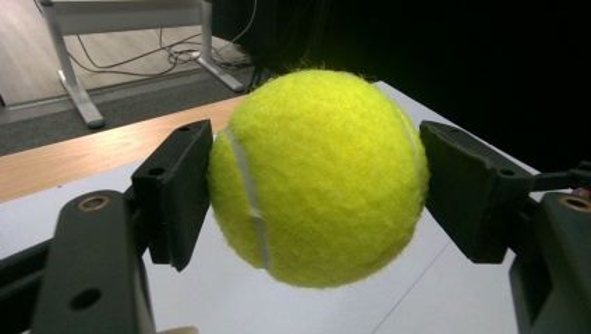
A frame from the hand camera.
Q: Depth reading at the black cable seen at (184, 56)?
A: approx. 211.3 centimetres
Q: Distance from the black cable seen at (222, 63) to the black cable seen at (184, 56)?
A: approx. 26.4 centimetres
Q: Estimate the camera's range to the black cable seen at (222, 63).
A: approx. 213.4 centimetres
